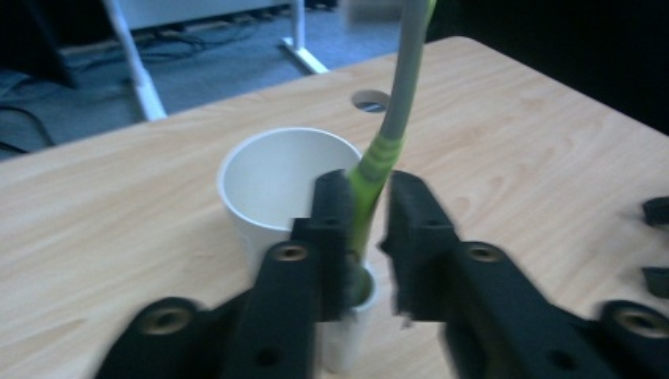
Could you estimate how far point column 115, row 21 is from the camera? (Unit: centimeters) 125.8 centimeters.
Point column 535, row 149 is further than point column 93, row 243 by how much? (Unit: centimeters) 10.1 centimeters.
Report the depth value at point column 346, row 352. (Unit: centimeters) 17.9 centimeters.
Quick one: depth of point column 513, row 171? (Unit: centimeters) 33.1 centimeters.
